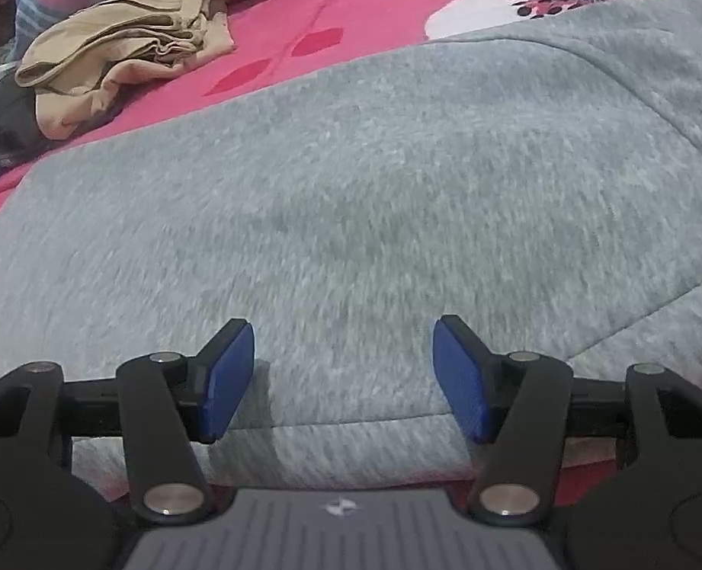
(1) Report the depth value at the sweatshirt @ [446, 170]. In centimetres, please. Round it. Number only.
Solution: 20
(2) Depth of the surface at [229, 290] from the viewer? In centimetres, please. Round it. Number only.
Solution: 20
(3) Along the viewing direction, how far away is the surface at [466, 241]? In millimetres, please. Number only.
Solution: 175
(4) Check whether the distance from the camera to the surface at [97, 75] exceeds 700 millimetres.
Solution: nope
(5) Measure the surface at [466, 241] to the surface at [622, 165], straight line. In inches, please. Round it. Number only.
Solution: 2
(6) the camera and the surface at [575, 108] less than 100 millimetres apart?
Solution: nope
